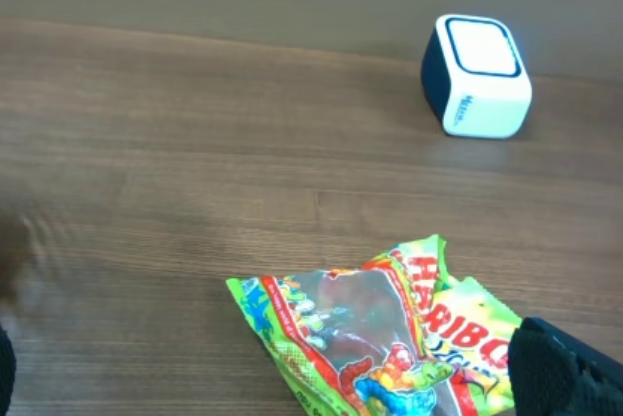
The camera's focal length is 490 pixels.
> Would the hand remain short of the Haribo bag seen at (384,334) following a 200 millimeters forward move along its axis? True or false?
False
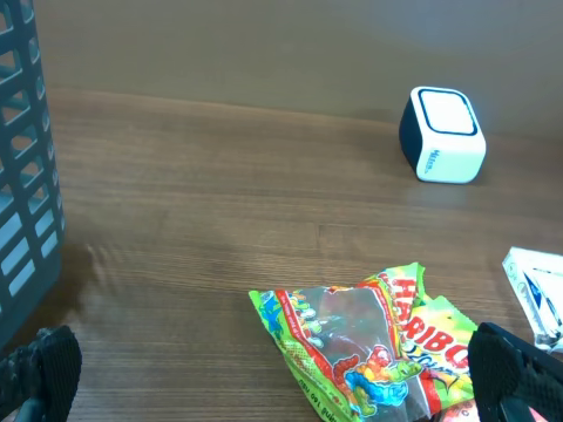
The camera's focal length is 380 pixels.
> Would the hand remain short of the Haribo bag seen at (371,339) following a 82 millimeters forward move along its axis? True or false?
True
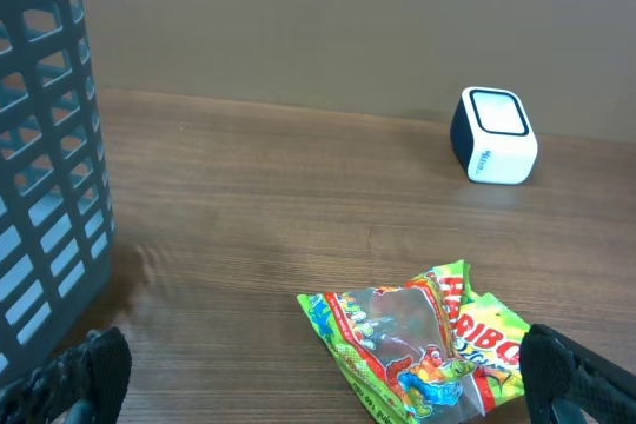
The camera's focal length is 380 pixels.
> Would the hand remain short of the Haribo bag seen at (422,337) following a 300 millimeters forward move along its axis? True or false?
False
